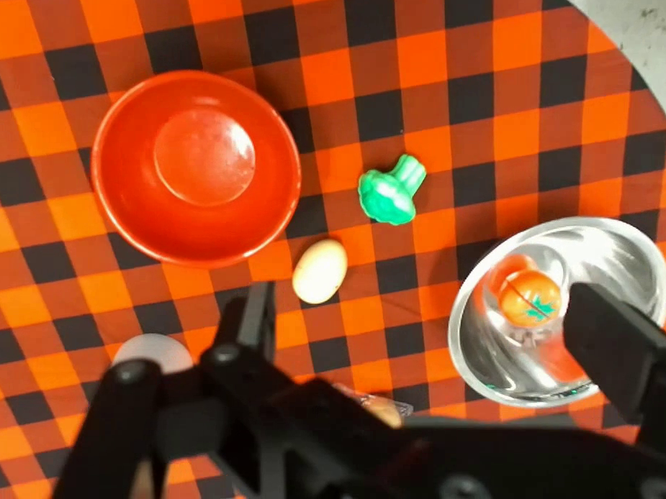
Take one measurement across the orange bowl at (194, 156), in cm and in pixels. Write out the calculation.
Physical size ≈ 16.0 cm
Edges: (139, 84), (252, 253)
Size in pixels = √((252 − 139)² + (253 − 84)²) = 203 px
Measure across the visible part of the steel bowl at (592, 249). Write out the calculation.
Physical size ≈ 20.0 cm
Edges: (475, 390), (634, 227)
Size in pixels = √((634 − 475)² + (390 − 227)²) = 228 px
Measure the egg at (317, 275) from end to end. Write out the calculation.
Physical size ≈ 6.3 cm
Edges: (302, 299), (339, 243)
Size in pixels = √((339 − 302)² + (299 − 243)²) = 67 px
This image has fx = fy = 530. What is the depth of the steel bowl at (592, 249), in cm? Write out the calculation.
Depth = focal length × physical size / size in pixels = 530 × 20.0 / 228 = 46.5 cm
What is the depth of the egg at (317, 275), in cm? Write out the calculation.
Depth = focal length × physical size / size in pixels = 530 × 6.3 / 67 = 49.8 cm
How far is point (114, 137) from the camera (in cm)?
41.2
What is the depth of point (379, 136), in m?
0.47
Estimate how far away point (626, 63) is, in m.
0.46
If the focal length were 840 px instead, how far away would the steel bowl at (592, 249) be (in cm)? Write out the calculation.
Depth = focal length × physical size / size in pixels = 840 × 20.0 / 228 = 73.7 cm
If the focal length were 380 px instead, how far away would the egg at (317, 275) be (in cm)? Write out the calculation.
Depth = focal length × physical size / size in pixels = 380 × 6.3 / 67 = 35.7 cm
